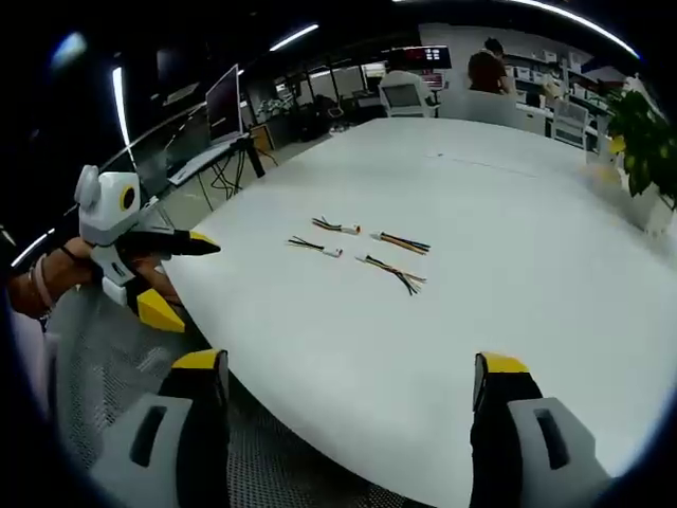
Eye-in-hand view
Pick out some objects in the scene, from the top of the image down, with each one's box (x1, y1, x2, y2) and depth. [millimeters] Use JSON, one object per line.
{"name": "black computer monitor", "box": [206, 65, 242, 141], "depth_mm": 545}
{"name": "white office chair", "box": [379, 84, 437, 117], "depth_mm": 1872}
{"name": "white office chair", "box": [464, 90, 520, 129], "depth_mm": 877}
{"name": "multicolored wire connector", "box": [371, 232, 431, 255], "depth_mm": 268}
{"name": "multicolored wire connector", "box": [355, 255, 426, 295], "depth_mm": 234}

